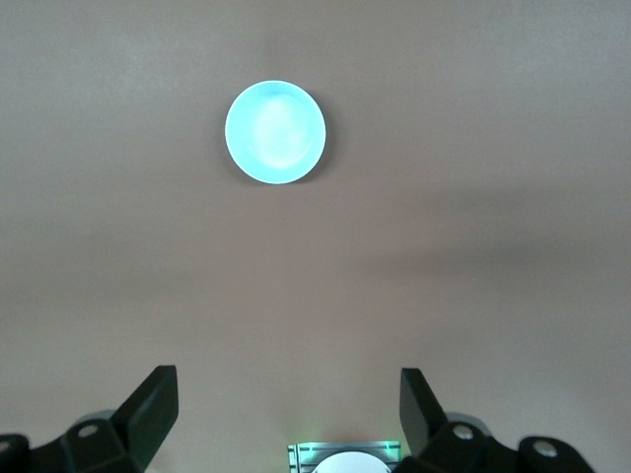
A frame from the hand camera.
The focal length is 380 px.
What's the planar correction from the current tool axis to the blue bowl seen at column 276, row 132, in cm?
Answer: Move 4 centimeters left and 16 centimeters up.
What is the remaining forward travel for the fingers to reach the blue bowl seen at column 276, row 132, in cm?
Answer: Close to 36 centimeters.
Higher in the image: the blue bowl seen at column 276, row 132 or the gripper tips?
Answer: In the image, the blue bowl seen at column 276, row 132 appears higher than the gripper tips.
